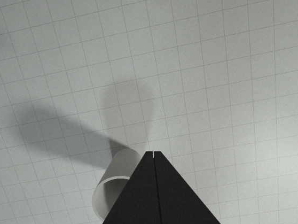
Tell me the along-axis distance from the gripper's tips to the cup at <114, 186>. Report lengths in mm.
92 millimetres from the fingertips.
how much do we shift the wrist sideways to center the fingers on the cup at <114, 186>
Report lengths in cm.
Just about 4.6 centimetres left.
